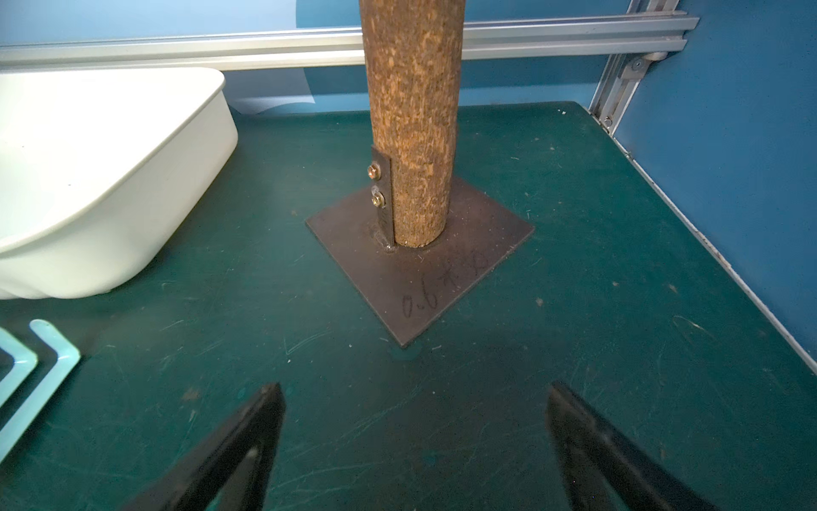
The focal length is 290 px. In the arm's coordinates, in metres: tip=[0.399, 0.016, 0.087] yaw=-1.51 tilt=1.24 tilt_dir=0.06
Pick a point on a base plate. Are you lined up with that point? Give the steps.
Base plate: pixel (409, 282)
Spot straight below the gripper: (411, 459)
Gap right in the image: about -0.001 m
Gap up in the image: about 0.105 m
Image right, in the arm's axes = (cos(yaw), sin(yaw)) = (cos(-1.51), sin(-1.51)) = (0.061, -0.998)
Image up, in the arm's axes = (-sin(yaw), cos(yaw)) = (0.998, 0.061)
Move = gap right * image right + gap up * image up = -0.001 * (0.061, -0.998) + 0.105 * (0.998, 0.061) = (0.105, 0.007) m
New position = tip + move = (0.399, 0.016) + (0.105, 0.007) = (0.504, 0.023) m
Length of the move = sqrt(0.105^2 + 0.007^2) = 0.105 m
Lined up (within 0.02 m)? 0.105 >= 0.02, so no
